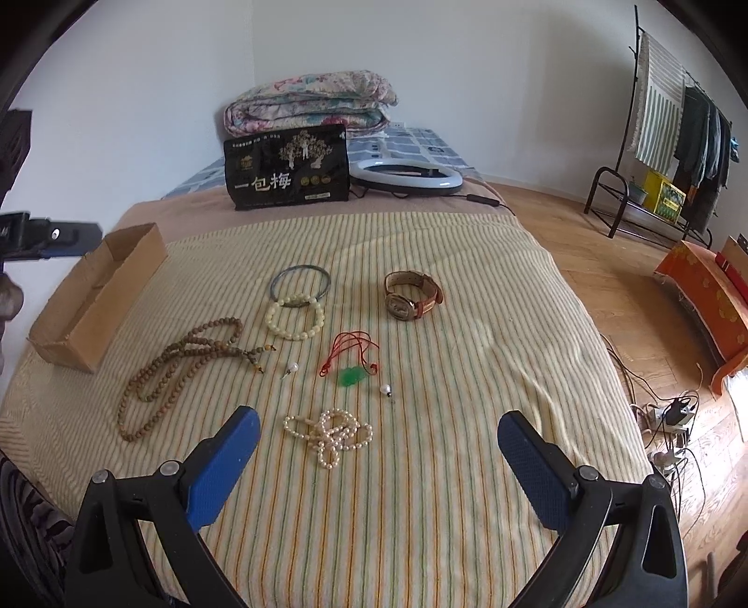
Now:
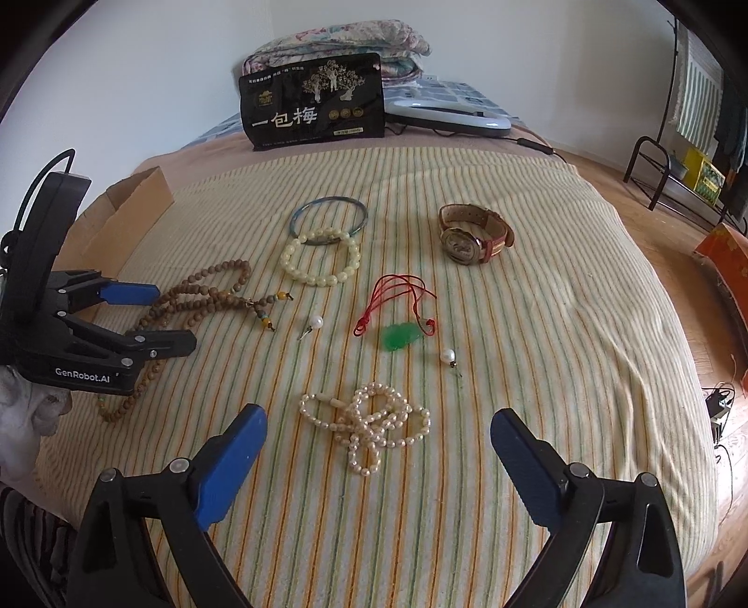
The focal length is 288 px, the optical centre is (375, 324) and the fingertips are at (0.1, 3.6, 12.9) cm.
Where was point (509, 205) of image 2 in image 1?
[446, 264]
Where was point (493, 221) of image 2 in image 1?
[427, 284]
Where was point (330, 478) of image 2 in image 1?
[305, 471]
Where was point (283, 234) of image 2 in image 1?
[265, 297]
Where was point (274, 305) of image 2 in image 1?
[262, 354]
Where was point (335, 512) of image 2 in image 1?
[309, 494]
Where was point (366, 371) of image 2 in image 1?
[328, 400]
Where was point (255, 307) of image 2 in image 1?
[247, 355]
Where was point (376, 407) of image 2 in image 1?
[335, 424]
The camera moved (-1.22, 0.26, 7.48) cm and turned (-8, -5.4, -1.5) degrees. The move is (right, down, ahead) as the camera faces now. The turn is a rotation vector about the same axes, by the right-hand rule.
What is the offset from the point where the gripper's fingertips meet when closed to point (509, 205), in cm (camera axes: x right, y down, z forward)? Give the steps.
Same point in image 1: (446, 264)
Lens distortion: too large to triangulate
Depth by eye: about 25.2 cm
Right of the camera: about 13.6 cm
Down from the camera: about -12.2 cm
Offset = (right, down, depth) - fingertips = (13.6, -12.2, 25.2) - (0.1, 3.6, 12.9) = (13.5, -15.8, 12.3) cm
Is that point where the fingertips would close? no
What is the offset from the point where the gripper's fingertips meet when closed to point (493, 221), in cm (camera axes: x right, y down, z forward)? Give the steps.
Same point in image 1: (427, 284)
Lens distortion: too large to triangulate
Depth by eye: about 21.4 cm
Right of the camera: about 9.8 cm
Down from the camera: about -8.6 cm
Offset = (right, down, depth) - fingertips = (9.8, -8.6, 21.4) - (0.1, 3.6, 12.9) = (9.7, -12.2, 8.5) cm
Is that point where the fingertips would close? no
